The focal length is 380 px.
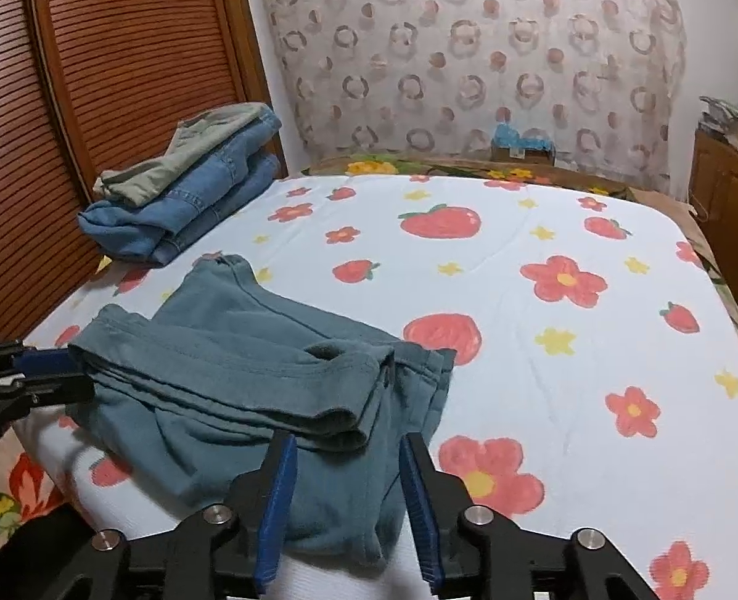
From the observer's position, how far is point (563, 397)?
0.189 meters

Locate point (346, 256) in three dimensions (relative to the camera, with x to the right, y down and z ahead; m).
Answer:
(-0.019, -0.036, 0.334)

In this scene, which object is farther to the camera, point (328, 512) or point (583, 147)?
point (583, 147)

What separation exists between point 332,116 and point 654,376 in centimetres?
197.0

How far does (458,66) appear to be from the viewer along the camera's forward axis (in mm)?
1570

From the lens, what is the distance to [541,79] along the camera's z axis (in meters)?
1.476

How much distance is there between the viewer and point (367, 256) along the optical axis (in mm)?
328

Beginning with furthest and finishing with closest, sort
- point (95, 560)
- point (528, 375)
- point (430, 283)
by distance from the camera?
1. point (430, 283)
2. point (528, 375)
3. point (95, 560)

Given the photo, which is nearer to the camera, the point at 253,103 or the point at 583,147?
the point at 253,103

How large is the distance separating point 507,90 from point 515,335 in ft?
5.662

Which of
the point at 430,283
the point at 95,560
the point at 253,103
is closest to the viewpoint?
the point at 95,560

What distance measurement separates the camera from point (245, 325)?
0.241 meters

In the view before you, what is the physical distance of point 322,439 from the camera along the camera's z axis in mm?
162

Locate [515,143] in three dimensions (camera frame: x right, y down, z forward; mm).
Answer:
(667, -731, 1668)

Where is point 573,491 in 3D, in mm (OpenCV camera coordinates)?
(92, 80, 147)

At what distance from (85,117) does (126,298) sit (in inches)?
30.51

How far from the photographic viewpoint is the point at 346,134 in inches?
74.92

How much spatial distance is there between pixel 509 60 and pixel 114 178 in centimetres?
168.8

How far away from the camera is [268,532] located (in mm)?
74

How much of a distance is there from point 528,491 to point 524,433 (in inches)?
1.22

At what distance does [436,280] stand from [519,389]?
0.365ft

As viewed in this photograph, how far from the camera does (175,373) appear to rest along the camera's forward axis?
0.637 feet

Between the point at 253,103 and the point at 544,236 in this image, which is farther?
the point at 253,103
